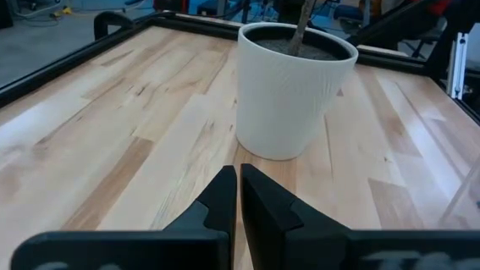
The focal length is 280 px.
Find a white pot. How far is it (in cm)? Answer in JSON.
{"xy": [289, 85], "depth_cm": 27.4}
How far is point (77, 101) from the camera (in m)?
0.414
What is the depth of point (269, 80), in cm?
27.8
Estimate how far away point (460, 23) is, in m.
0.592
